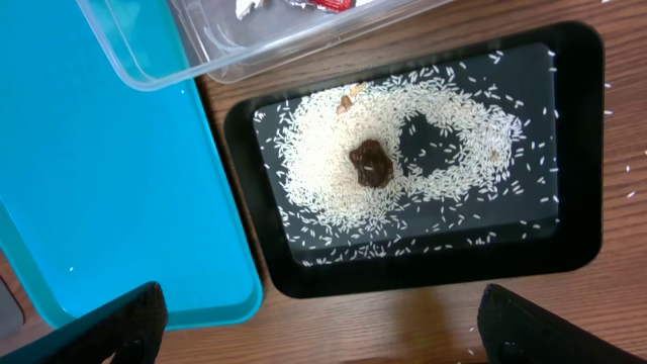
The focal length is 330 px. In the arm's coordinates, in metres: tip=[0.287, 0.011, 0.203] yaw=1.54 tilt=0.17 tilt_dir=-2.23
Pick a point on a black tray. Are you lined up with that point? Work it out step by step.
Black tray: at (556, 251)
Going straight down, the gripper lands at: (353, 145)
Gap right in the picture ≈ 0.182 m
Gap up in the picture ≈ -0.085 m
Picture right, in the arm's axes = (cos(yaw), sin(yaw)) = (cos(1.54), sin(1.54)) = (0.031, 1.000)
Picture up, in the arm's axes = (-sin(yaw), cos(yaw)) = (-1.000, 0.031)
Move = gap right × picture right + gap up × picture up = 0.182 × (0.031, 1.000) + (-0.085) × (-1.000, 0.031) = (0.091, 0.179) m
New position = tip + move = (0.287, 0.011) + (0.091, 0.179) = (0.378, 0.190) m
Length of the move = √(0.091² + 0.179²) = 0.201 m
Lined up (within 0.02 m)? 0.201 ≥ 0.02, so no
